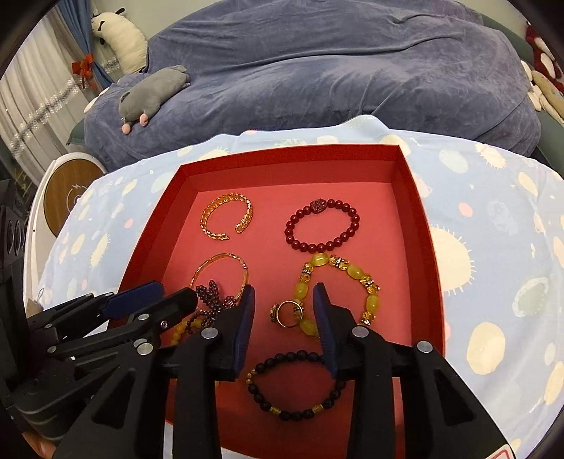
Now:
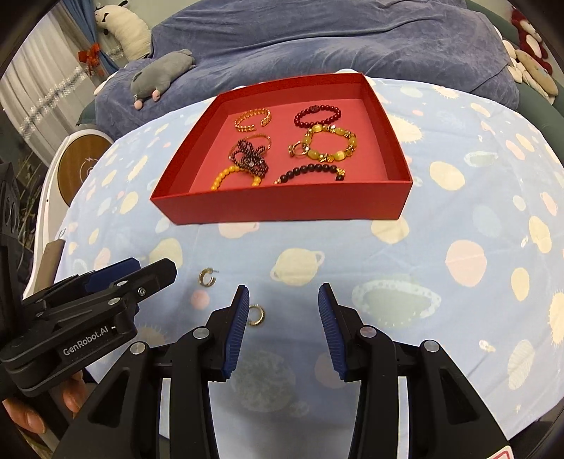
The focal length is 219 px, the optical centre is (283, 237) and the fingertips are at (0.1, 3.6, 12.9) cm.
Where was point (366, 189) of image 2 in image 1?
out of view
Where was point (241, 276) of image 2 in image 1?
out of view
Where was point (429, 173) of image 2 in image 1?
[468, 350]
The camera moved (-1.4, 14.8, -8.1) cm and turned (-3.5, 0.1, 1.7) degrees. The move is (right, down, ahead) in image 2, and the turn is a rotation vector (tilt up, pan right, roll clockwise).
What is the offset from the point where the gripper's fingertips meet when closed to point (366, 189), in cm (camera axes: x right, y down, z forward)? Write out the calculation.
Same point in image 1: out of view, so can't triangulate
Depth ≈ 15.0 cm
Right of the camera ≈ 6.1 cm
Down from the camera ≈ -3.5 cm
Offset = (right, down, depth) - fingertips = (6.1, -3.5, 15.0) - (0.1, 3.6, 12.9) = (6.0, -7.1, 2.1) cm
Between the fingers? no
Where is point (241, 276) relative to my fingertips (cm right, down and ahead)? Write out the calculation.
Same point in image 1: out of view, so can't triangulate
Depth ≈ 18.6 cm
Right of the camera = (x - centre x) * depth / focal length = (241 - 283) * 18.6 / 219 = -3.6 cm
Down from the camera = (y - centre y) * depth / focal length = (276 - 237) * 18.6 / 219 = 3.3 cm
Offset = (right, down, depth) - fingertips = (-3.6, 3.3, 18.6) - (0.1, 3.6, 12.9) = (-3.7, -0.3, 5.7) cm
Between the fingers? no
